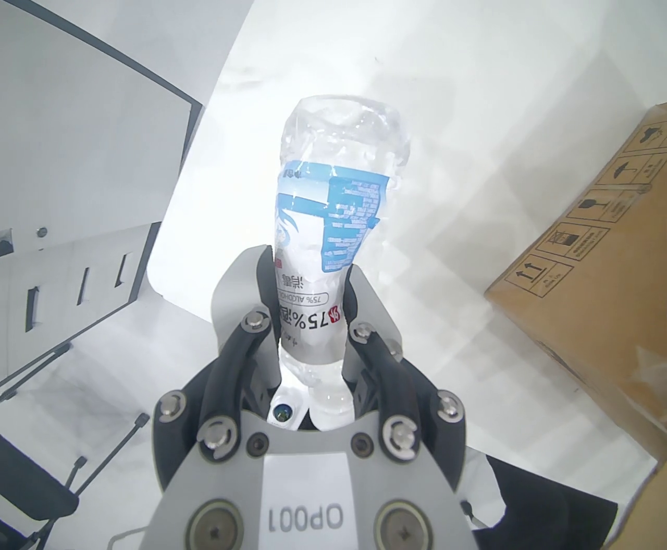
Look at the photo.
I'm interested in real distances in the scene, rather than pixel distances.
distance the point at (117, 278) and the point at (50, 152)
Round it. Answer in a sentence. The point at (117, 278) and the point at (50, 152) are 51 centimetres apart.
distance the point at (96, 77) and the point at (66, 360)
Round it. Answer in a sentence. The point at (96, 77) and the point at (66, 360) are 127 centimetres apart.
distance the point at (504, 224) and the point at (193, 303)
Round it. Answer in a sentence. The point at (504, 224) and the point at (193, 303) are 31 centimetres apart.
what is distance of the point at (504, 224) to the camera
Round it. Answer in a sentence. Measured from the camera, the point at (504, 224) is 22 centimetres away.
Looking at this photo, what's the depth of the point at (96, 77)? Round it. Answer in a sentence. In camera coordinates, the point at (96, 77) has a depth of 39 centimetres.
Tell me the distance between the camera and the point at (50, 152). Round it. Answer in a sentence. The camera sees the point at (50, 152) at a depth of 37 centimetres.
